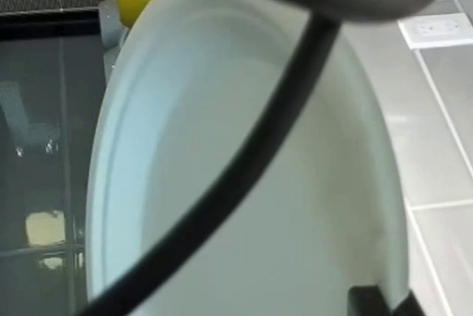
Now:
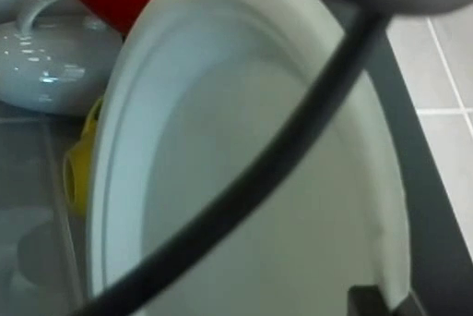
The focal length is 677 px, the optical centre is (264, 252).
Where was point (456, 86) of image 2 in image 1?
out of view
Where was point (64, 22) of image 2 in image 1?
hidden
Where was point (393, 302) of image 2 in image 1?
on the gripper
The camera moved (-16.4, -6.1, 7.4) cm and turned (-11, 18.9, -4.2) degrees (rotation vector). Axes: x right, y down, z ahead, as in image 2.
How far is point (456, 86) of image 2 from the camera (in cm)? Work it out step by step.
In image 1: out of view, so can't triangulate
Depth by eye ≈ 88.3 cm
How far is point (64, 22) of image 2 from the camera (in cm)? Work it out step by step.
In image 1: hidden, so can't triangulate
Depth by eye ≈ 56.3 cm
